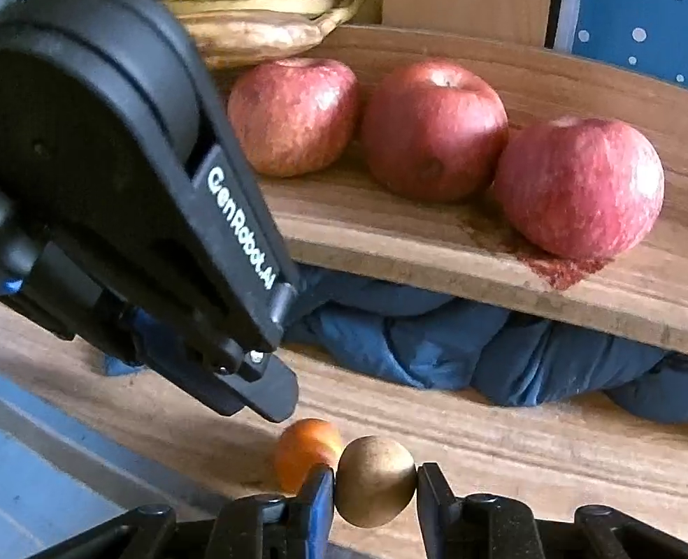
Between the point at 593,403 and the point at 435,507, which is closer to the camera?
the point at 435,507

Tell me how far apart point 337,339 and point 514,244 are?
0.091m

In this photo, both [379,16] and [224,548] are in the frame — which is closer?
[224,548]

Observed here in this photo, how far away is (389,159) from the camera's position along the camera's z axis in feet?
0.739

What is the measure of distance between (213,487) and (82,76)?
17.0 centimetres

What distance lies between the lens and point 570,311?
0.187 m

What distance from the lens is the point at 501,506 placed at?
3.48 inches

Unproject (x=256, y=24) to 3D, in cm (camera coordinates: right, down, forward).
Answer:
(-4.0, -11.6, 21.5)

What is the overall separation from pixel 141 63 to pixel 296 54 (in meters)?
0.207

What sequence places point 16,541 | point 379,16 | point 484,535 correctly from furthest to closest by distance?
point 379,16
point 16,541
point 484,535

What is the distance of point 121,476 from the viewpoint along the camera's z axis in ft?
0.589

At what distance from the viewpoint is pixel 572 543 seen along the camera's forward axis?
0.259ft

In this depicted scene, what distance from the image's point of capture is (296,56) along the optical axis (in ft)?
0.840

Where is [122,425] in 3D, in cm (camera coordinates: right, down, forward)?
(-10.1, 6.3, 21.6)

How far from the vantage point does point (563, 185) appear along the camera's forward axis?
175mm

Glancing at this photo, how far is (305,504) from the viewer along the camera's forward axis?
97 mm

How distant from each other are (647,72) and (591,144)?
0.322 ft
